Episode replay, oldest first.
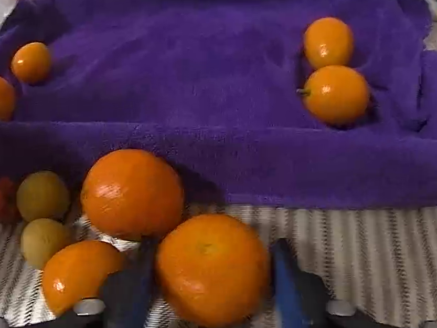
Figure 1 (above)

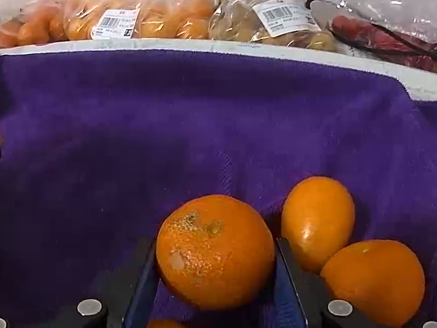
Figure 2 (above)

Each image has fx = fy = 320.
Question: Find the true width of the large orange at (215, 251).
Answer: About 3.8 cm.

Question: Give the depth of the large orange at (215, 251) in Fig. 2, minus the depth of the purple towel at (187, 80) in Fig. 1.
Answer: -10.2 cm.

